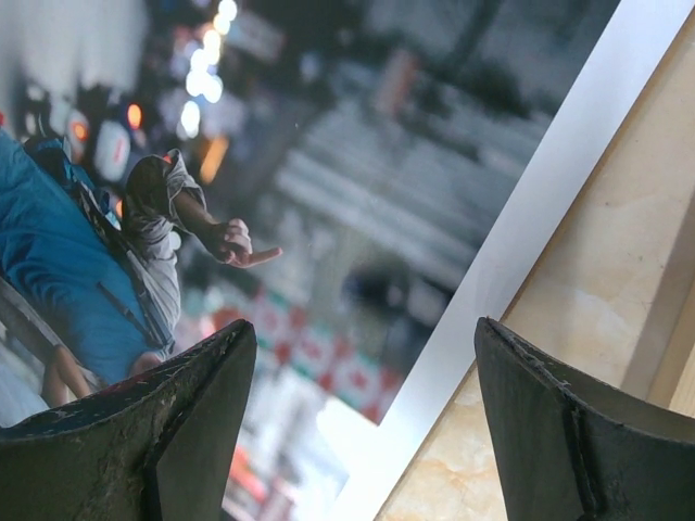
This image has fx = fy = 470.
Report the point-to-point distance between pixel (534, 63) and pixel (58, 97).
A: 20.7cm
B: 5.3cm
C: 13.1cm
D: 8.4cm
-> A
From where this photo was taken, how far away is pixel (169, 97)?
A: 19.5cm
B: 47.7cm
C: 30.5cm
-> A
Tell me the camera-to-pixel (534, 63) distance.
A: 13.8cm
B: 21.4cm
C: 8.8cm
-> A
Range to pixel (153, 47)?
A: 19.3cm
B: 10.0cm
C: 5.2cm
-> A
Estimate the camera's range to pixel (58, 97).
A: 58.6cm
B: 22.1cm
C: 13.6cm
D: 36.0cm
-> B
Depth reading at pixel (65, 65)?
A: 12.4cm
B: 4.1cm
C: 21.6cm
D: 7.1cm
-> C
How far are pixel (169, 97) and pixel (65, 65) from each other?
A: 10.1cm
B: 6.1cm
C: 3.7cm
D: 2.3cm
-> B
